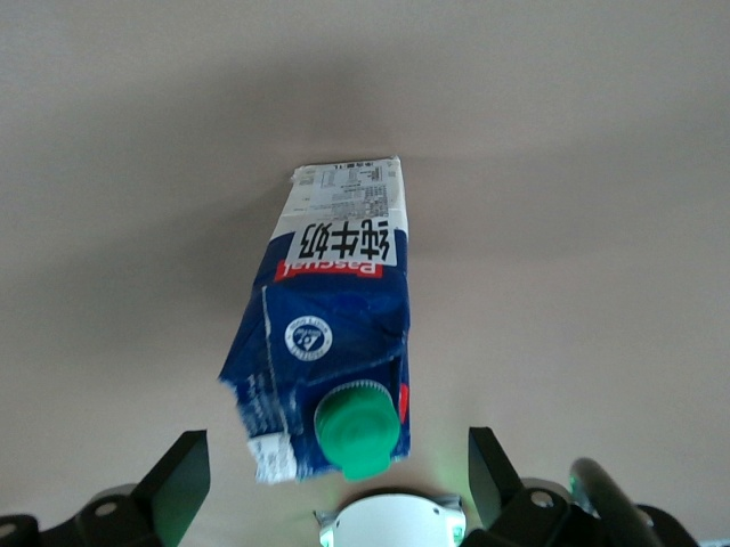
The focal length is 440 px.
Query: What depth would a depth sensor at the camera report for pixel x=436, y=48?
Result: about 10.7 inches
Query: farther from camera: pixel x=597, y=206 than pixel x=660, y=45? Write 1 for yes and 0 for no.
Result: 1
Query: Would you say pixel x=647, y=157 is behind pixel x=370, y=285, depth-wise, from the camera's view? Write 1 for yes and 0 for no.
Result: 1
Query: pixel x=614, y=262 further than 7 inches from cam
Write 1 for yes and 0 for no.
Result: 1
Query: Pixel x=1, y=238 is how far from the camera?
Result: about 13.4 inches
